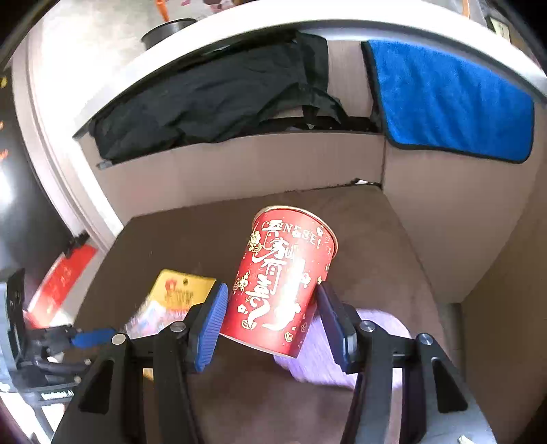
Looking at the brown seat cushion at (245, 398) and the red paper cup at (291, 247), the camera sits closer to the red paper cup.
The true width of the red paper cup at (291, 247) is 4.3 cm.
